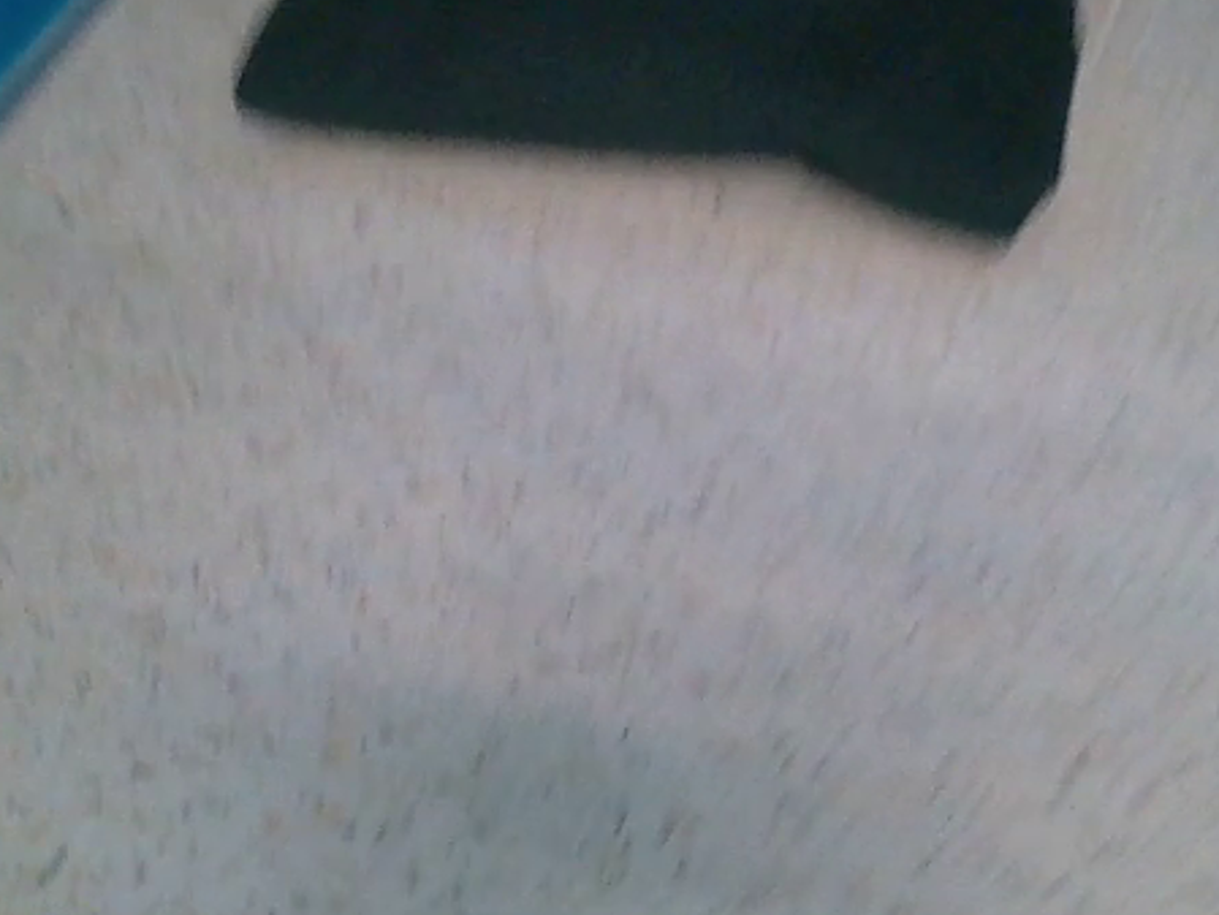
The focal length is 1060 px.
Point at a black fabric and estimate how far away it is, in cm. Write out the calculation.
Pixel: (913, 77)
Opposite edges: (237, 97), (1071, 97)
Apparent span = 1071 - 237 = 834 px
True span ≈ 24.1 cm
Depth = focal length · true span / apparent span = 1060 · 24.1 / 834 = 30.6 cm
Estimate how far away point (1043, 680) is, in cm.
23.1
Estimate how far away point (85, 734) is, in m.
0.223
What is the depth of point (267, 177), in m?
0.312
